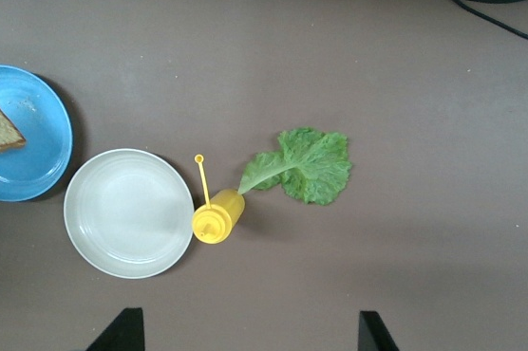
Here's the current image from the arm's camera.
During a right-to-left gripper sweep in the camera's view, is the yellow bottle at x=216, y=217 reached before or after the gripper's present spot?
after
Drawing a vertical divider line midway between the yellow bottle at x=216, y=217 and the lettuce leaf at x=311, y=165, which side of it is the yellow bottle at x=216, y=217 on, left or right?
left
